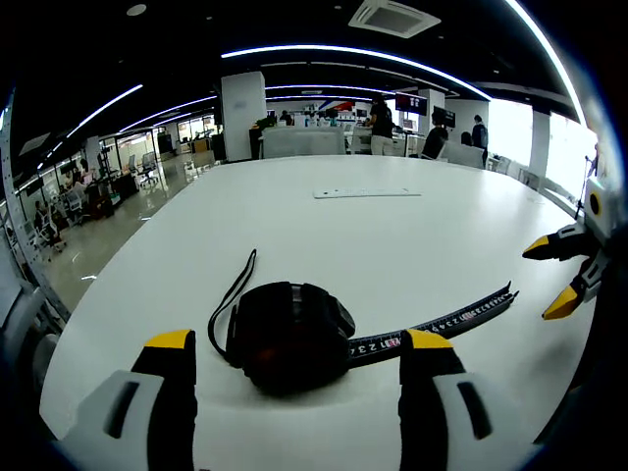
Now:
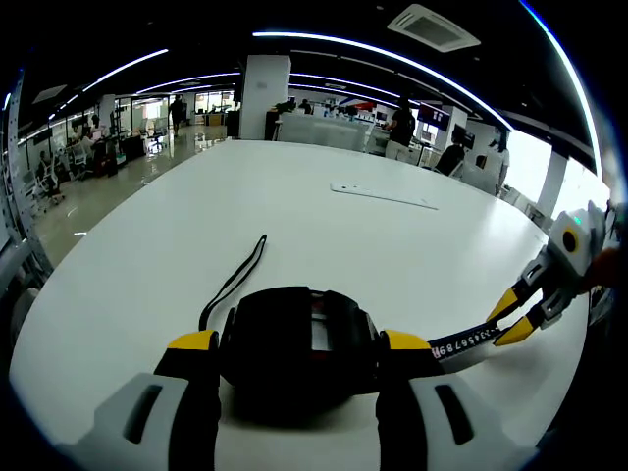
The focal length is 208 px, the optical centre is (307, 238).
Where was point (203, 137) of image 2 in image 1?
[192, 165]
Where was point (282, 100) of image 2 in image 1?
[262, 116]
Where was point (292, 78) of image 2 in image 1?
[268, 91]
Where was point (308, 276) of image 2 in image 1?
[299, 278]
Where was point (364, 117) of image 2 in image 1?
[345, 117]
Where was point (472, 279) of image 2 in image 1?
[460, 255]
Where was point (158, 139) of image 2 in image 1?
[148, 174]
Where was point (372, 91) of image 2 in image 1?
[348, 90]
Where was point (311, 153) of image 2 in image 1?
[295, 165]
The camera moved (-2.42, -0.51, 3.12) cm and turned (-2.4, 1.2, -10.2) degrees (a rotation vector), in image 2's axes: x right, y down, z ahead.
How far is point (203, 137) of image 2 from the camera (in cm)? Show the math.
Same point in image 1: (192, 165)
Lens distortion: too large to triangulate
Estimated depth ≈ 424.1 cm
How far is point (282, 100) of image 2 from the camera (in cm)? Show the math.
Same point in image 1: (262, 116)
Lens distortion: too large to triangulate
Estimated depth ≈ 425.8 cm
